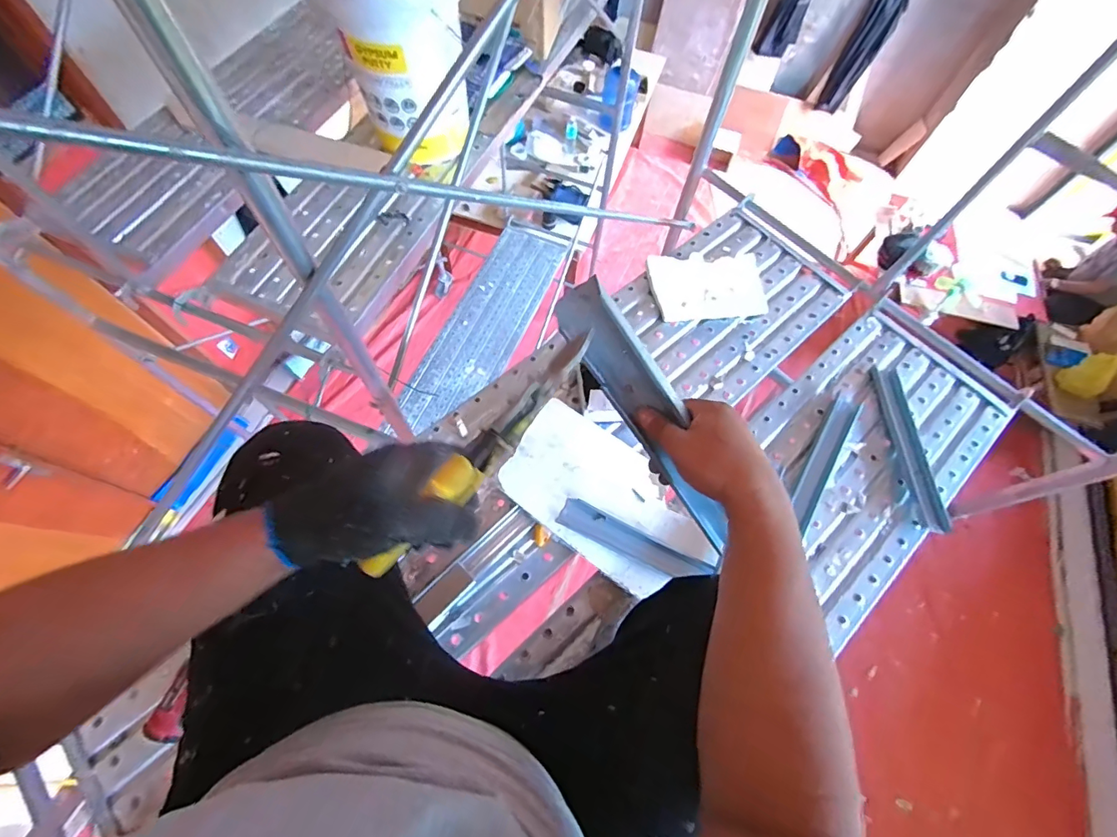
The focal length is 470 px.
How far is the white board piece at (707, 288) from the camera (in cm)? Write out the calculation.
Edge pixels: (650, 290), (762, 282)
True span ≈ 26.4 cm
Span in pixels = sqrt((762 - 650)^2 + (290 - 282)^2) = 112 px
Distance = focal length * true span / span in pixels = 470 * 26.4 / 112 = 110.8 cm
